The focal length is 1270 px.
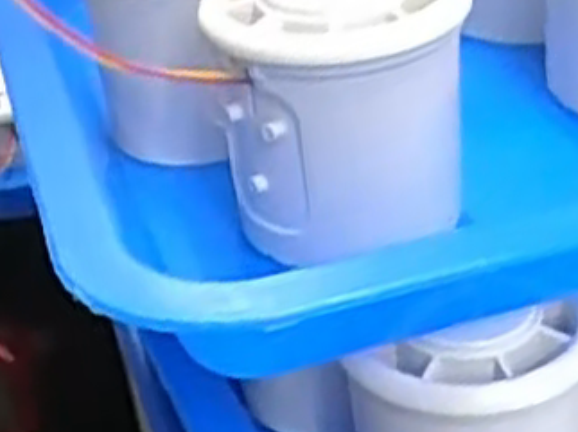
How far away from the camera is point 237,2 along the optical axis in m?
0.281

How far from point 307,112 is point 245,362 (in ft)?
0.178

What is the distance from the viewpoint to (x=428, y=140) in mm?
283

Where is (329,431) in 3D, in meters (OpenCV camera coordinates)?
(0.010, 0.055, 0.326)

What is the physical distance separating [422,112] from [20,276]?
77.3 cm

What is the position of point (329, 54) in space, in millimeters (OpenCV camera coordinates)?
(8, -32, 253)

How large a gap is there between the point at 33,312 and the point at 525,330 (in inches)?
32.22

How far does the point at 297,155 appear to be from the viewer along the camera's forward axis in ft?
0.890

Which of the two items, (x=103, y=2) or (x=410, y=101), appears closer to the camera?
(x=410, y=101)

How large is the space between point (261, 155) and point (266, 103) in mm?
15

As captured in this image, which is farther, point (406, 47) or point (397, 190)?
point (397, 190)

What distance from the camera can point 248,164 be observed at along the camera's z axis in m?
0.283

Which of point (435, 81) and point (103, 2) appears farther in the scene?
point (103, 2)

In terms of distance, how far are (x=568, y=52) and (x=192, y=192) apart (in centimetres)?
10.7

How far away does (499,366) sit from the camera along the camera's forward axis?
266 mm

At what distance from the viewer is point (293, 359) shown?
0.245 metres

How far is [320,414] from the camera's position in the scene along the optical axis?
1.059 feet

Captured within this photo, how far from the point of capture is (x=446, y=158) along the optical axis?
0.954 ft

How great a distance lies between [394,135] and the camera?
275 millimetres

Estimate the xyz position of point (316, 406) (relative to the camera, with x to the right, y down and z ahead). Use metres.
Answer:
(0.007, 0.048, 0.321)

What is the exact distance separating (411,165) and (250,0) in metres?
0.052
